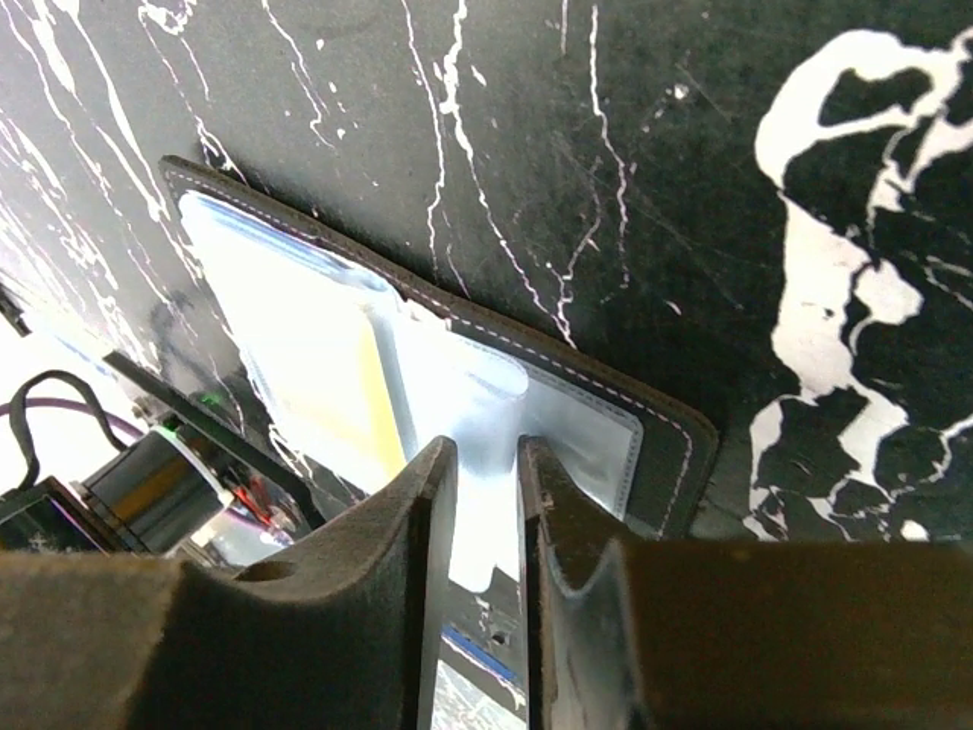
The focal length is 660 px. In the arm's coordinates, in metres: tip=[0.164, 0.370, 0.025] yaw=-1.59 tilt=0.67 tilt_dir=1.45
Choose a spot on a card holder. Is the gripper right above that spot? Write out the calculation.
Card holder: pixel (666, 434)
Going straight down, the gripper lands at: (499, 433)
Gap right in the image ~ 0.037 m
Gap up in the image ~ 0.027 m
Image right, in the arm's axes = (cos(yaw), sin(yaw)) = (cos(-1.59), sin(-1.59)) = (-0.019, -1.000)
Image up, in the arm's axes = (-sin(yaw), cos(yaw)) = (1.000, -0.019)
Move = gap right * image right + gap up * image up = 0.037 * (-0.019, -1.000) + 0.027 * (1.000, -0.019) = (0.026, -0.038) m
Target = tip + move = (0.164, 0.370) + (0.026, -0.038) = (0.190, 0.332) m
Distance to move = sqrt(0.026**2 + (-0.038)**2) = 0.046 m
Lined up (within 0.02 m)? 0.046 >= 0.02, so no
